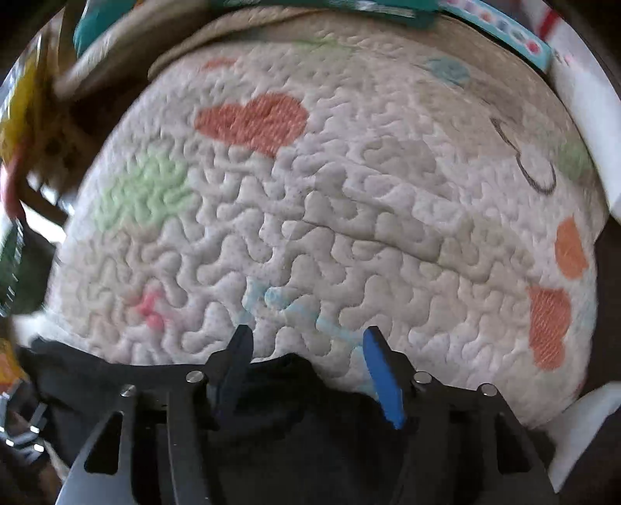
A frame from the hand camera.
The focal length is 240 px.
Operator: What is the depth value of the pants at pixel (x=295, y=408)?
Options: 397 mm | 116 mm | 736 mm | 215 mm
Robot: 116 mm
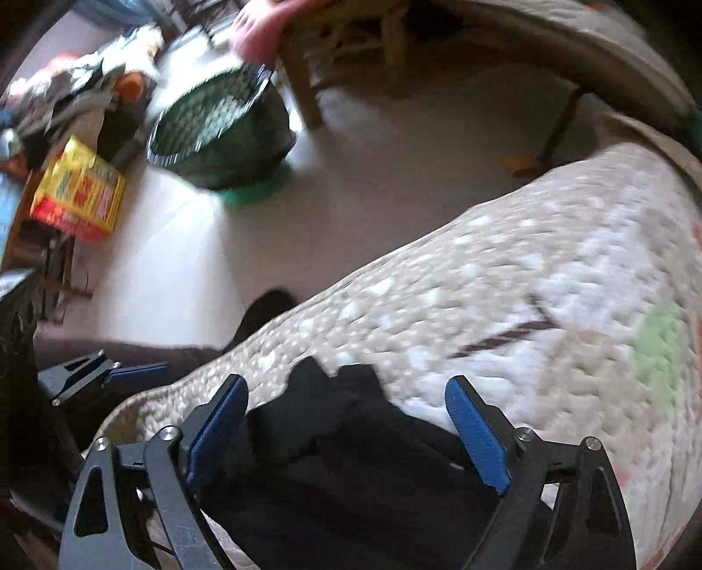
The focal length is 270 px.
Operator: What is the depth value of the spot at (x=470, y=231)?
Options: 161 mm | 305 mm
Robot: 161 mm
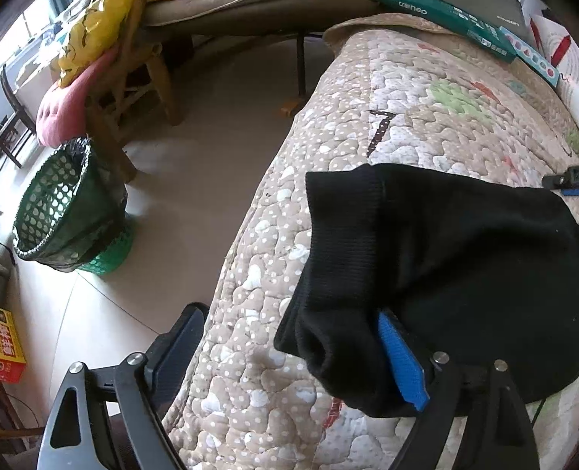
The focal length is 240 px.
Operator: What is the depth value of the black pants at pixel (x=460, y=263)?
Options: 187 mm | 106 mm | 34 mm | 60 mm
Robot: 106 mm
